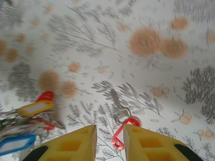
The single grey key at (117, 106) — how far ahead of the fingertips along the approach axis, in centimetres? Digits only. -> 8.9
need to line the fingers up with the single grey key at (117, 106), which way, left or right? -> right
